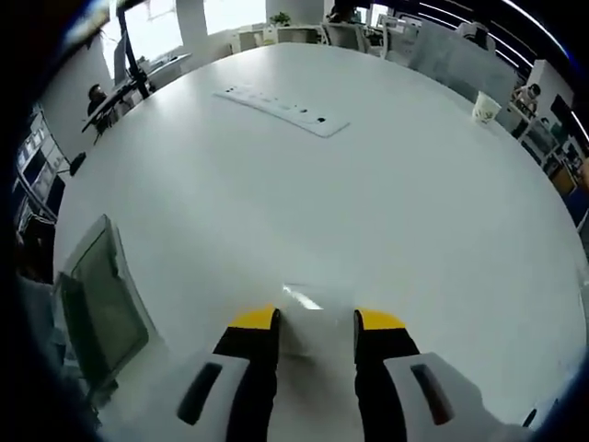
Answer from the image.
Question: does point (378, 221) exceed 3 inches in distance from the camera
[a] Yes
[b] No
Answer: [a]

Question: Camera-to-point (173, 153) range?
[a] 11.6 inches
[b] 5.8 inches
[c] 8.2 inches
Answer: [c]

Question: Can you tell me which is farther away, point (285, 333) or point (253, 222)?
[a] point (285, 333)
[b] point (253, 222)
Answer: [b]

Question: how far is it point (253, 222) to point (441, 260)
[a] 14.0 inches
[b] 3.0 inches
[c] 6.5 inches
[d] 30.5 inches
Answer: [c]

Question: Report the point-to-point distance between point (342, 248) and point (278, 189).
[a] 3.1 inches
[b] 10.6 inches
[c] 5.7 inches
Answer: [a]

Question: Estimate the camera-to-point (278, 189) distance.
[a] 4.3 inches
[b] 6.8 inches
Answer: [b]

